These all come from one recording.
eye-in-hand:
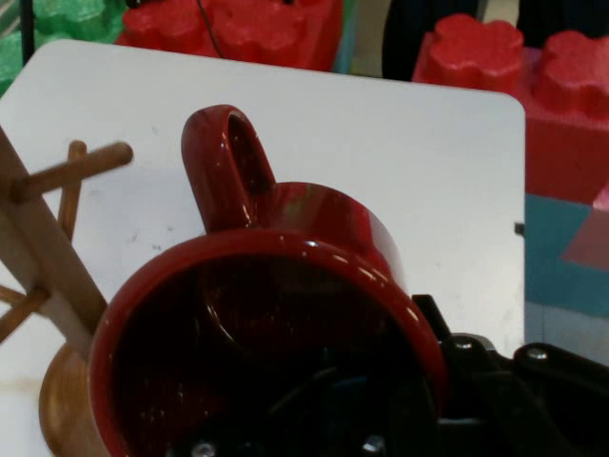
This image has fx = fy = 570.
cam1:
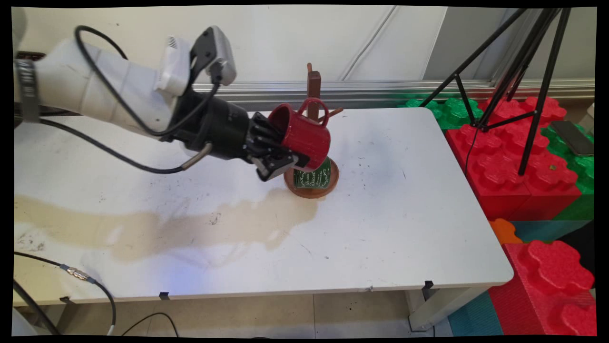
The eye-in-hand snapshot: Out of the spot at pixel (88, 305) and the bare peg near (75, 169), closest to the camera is the bare peg near (75, 169).
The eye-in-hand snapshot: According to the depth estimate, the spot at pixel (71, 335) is 32.5cm from the camera.
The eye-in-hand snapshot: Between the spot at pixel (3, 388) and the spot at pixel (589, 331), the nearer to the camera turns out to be the spot at pixel (3, 388).
